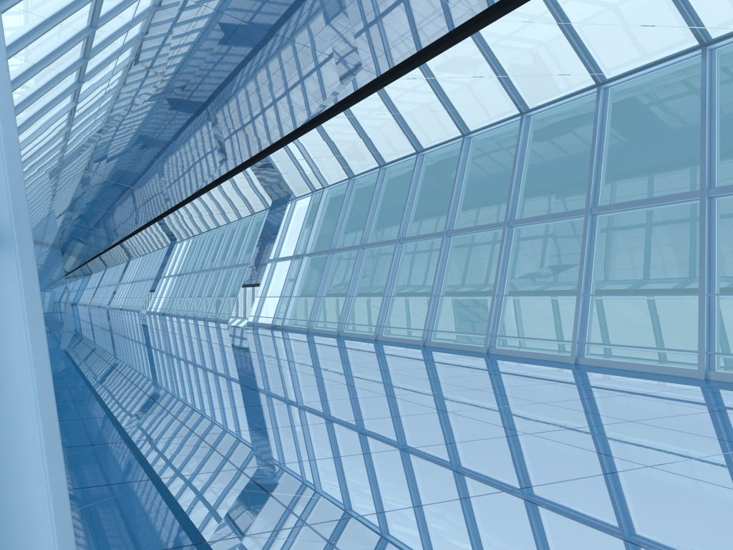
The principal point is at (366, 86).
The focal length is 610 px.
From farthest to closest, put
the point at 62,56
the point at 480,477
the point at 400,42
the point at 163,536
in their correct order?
the point at 62,56 → the point at 400,42 → the point at 480,477 → the point at 163,536

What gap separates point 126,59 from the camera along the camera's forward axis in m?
8.77

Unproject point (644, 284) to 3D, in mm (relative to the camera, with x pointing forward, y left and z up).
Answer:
(47639, -21860, -15605)

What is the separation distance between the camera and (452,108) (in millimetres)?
10528

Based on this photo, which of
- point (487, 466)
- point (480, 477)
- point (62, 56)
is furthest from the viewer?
point (62, 56)

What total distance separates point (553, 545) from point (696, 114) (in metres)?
58.5

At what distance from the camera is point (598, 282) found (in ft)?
152

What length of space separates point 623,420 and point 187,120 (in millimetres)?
8304

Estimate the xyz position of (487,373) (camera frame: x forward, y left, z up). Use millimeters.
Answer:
(7531, -1508, -3570)

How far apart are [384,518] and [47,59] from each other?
868cm

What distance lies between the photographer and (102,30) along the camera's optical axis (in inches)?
315

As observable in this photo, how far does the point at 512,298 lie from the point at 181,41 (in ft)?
131

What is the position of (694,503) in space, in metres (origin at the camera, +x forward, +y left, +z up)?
(2.72, -1.47, -1.87)

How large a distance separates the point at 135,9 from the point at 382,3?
3146 mm

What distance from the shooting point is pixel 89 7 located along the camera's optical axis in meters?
7.47

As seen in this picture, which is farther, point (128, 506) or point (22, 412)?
point (128, 506)

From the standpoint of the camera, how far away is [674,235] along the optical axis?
49.7 m

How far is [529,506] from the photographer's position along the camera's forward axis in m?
2.67

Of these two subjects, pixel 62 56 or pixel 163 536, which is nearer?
pixel 163 536

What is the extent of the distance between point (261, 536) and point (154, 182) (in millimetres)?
14734

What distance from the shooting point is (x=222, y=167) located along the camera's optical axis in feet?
43.9

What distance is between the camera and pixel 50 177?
1811 cm
